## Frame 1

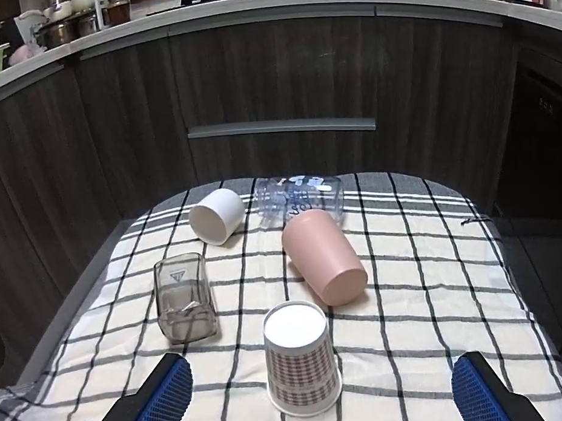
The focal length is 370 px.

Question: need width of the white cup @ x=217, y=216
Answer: Around 87 millimetres across.

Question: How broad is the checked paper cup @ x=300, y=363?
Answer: Probably around 58 millimetres.

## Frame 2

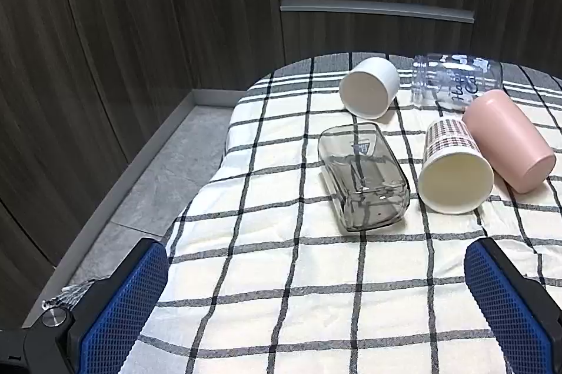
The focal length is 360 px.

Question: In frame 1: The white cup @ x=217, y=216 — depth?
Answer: I'd say 498 millimetres.

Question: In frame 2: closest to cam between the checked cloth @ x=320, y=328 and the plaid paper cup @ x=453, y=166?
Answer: Closer: the checked cloth

